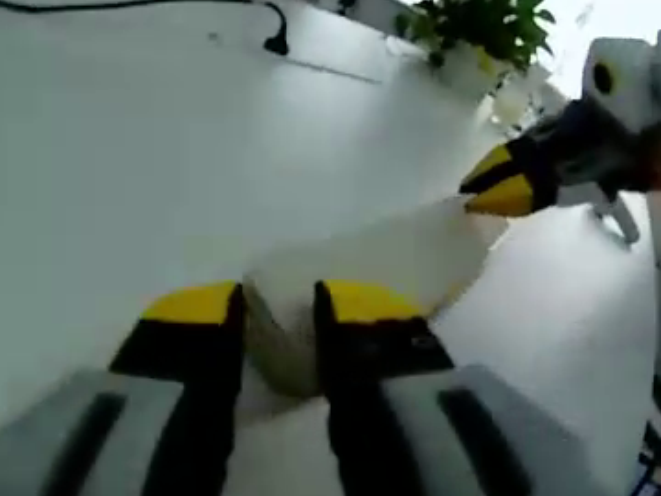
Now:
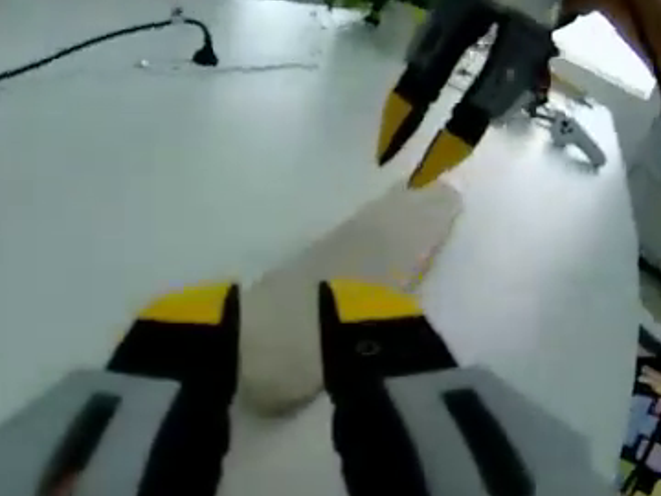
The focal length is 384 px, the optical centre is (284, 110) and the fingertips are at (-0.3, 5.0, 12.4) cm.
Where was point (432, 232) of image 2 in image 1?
[461, 264]
